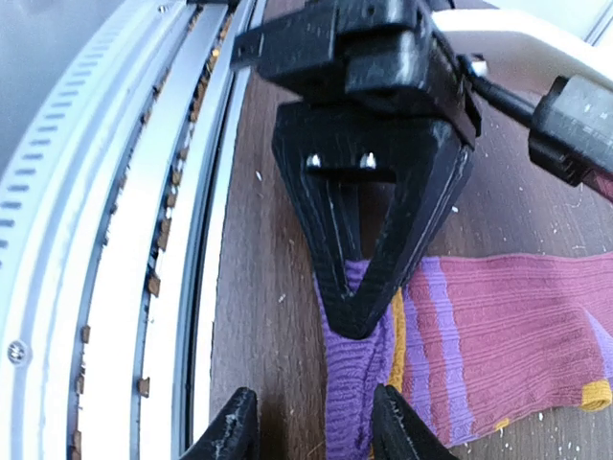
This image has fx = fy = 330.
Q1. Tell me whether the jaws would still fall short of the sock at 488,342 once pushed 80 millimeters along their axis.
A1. no

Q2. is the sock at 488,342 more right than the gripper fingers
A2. yes

